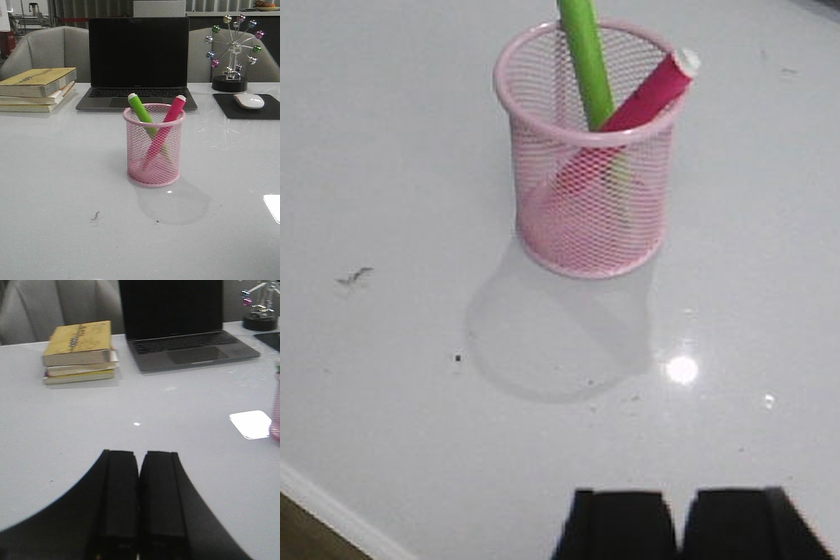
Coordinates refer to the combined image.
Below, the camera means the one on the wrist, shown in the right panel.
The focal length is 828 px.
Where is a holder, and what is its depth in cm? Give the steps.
Location: (591, 179)
Edges: (511, 133), (668, 163)
Span in pixels = √((668 - 511)² + (163 - 133)²) = 160 px
Actual span ≈ 7.6 cm
Depth = focal length · actual span / span in pixels = 828 · 7.6 / 160 = 39.3 cm
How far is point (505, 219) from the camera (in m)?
0.459
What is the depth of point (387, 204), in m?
0.459
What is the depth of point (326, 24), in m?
0.549
